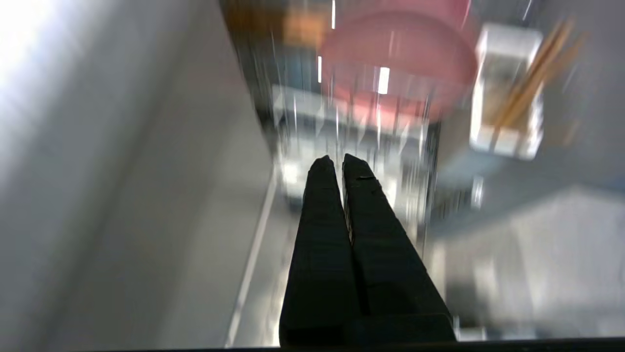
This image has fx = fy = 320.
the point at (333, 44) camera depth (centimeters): 46.3
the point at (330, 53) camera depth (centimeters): 46.6
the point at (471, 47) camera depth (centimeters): 44.3
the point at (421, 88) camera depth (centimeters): 47.3
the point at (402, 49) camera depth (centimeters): 45.5
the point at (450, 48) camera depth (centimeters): 45.0
